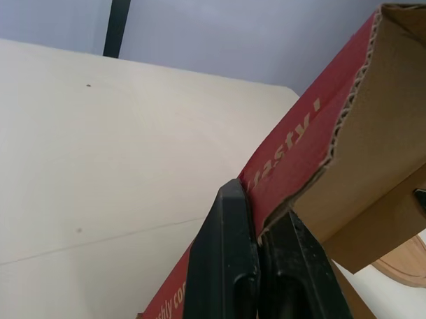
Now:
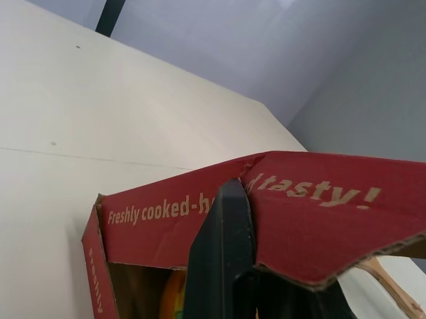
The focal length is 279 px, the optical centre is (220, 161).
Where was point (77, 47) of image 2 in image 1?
[88, 85]
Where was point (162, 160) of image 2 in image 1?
[192, 211]
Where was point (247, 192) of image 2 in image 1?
on the gripper
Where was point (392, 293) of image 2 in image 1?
out of view
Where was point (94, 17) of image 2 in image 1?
[99, 32]
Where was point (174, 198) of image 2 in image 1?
out of view
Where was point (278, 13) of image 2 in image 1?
out of view
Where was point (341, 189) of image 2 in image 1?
on the gripper
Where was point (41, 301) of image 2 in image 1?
out of view
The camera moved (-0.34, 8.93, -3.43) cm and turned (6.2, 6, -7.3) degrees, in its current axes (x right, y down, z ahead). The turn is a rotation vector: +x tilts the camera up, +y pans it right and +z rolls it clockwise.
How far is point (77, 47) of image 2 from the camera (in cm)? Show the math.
Match in image 1: (88, 85)
Lens distortion: small
Corrected for the turn = (88, 85) rotated by (-6.2, -6, 7.3) degrees = (64, 95)
Shift in y = 95 - 47 = 48 px
Pixels from centre = 95 - 161 = -66 px
Depth = (focal length * move down - pixels from centre * move ahead) / shift = (279 * 8.93 - (-66) * (-3.43)) / 48 = (2491.47 - 226.38) / 48 = 2265.09 / 48 = 47.2 cm
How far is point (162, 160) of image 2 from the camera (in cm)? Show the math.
Match in image 1: (192, 211)
Lens distortion: small
Corrected for the turn = (192, 211) rotated by (-6.2, -6, 7.3) degrees = (153, 238)
Shift in y = 238 - 160 = 78 px
Pixels from centre = 238 - 161 = 77 px
Depth = (focal length * move down - pixels from centre * move ahead) / shift = (279 * 8.93 - 77 * (-3.43)) / 78 = (2491.47 - (-264.11)) / 78 = 2755.58 / 78 = 35.3 cm
